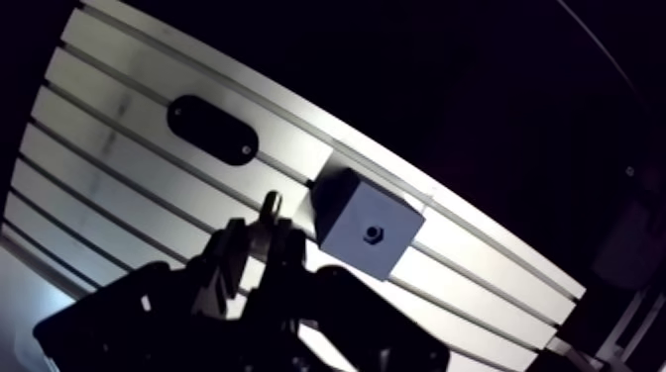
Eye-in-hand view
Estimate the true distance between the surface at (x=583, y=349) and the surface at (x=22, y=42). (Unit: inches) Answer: That's roughly 104.7 in.
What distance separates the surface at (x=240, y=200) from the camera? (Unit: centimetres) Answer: Maybe 40.3 cm.
